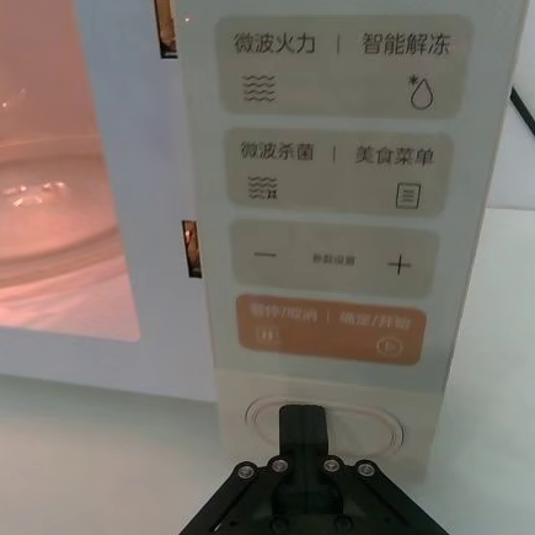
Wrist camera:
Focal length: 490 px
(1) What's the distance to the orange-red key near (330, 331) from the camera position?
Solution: 15.7cm.
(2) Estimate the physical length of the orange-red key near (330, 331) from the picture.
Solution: 6.0cm.
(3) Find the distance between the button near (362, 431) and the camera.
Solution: 17.9cm.
